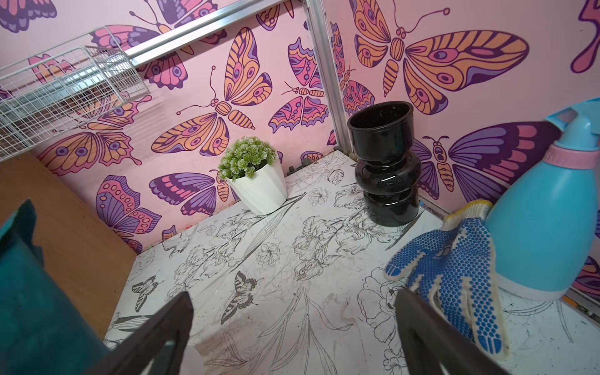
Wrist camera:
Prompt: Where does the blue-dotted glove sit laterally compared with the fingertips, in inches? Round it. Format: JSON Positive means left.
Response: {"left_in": -7}

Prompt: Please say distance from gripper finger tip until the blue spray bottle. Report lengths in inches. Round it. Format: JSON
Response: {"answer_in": 11}

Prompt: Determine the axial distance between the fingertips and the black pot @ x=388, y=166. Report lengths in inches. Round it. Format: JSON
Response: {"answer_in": 9}

